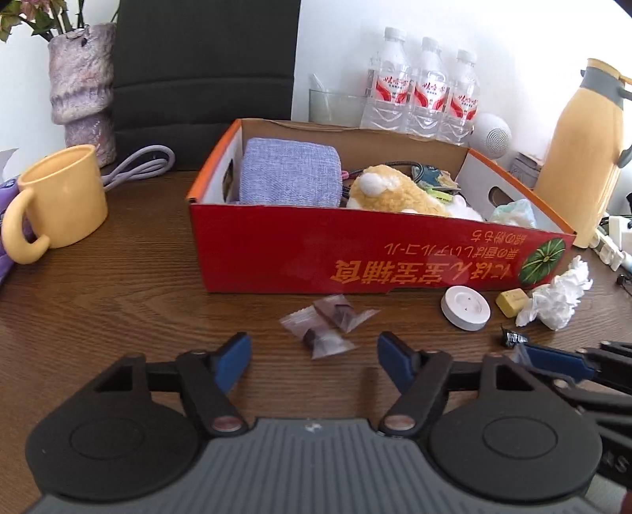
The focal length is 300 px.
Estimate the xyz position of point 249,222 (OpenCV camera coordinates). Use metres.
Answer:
(-0.036, -0.023, 0.160)

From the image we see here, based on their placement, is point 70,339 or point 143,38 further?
point 143,38

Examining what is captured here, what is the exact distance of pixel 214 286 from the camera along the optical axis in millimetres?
191

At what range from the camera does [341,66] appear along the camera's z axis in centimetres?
38.8

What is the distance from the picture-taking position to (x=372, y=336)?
0.602 feet

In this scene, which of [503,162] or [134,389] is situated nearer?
[134,389]

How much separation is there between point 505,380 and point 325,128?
0.337m

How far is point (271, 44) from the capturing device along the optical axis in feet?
0.895

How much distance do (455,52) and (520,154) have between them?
0.242 metres

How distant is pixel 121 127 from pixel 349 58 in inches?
14.01

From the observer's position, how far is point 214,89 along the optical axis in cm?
30.4

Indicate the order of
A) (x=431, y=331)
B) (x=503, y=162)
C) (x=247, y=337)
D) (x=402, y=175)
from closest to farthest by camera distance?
(x=247, y=337), (x=431, y=331), (x=402, y=175), (x=503, y=162)

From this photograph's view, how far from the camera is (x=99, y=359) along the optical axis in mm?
140

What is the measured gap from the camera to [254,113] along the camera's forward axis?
12.92 inches

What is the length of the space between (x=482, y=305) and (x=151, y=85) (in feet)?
1.450

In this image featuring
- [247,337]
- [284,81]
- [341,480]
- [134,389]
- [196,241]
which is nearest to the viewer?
[341,480]

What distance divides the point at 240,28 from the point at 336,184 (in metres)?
0.233

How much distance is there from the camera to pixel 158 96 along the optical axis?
0.299 meters

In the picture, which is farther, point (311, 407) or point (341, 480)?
point (311, 407)

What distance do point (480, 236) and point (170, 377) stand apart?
199mm

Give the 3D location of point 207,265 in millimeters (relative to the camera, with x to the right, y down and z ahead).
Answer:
(-68, 0, 179)

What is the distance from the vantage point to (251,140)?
29.3cm

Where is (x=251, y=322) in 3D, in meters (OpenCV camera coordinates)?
(-0.041, 0.036, 0.182)
